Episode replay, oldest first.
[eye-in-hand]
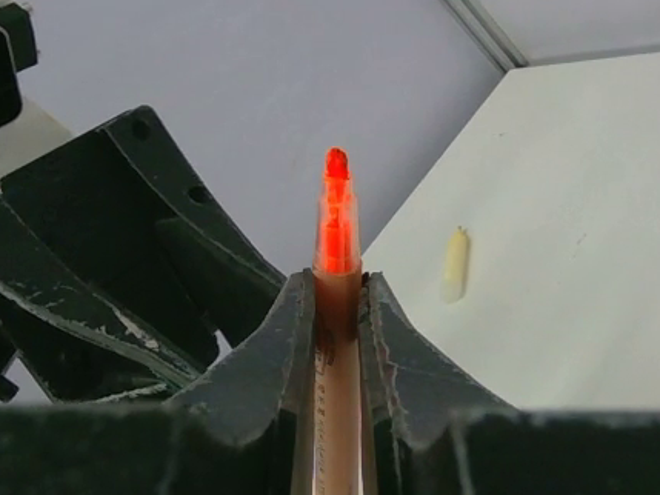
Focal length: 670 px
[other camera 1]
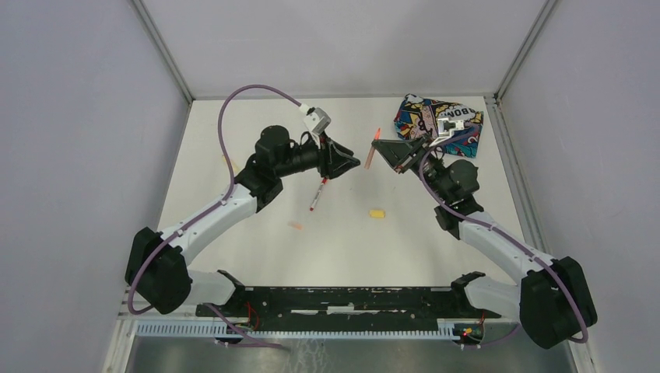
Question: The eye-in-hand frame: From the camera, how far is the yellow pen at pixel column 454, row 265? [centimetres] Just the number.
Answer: 68.5

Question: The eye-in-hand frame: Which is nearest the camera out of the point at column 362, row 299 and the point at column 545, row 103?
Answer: point at column 362, row 299

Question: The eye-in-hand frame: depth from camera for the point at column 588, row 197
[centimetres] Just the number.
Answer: 61.0

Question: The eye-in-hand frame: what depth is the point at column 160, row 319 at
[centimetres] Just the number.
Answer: 24.4

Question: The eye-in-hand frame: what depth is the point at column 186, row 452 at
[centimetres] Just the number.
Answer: 4.1

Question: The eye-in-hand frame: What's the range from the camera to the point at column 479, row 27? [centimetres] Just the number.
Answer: 89.9

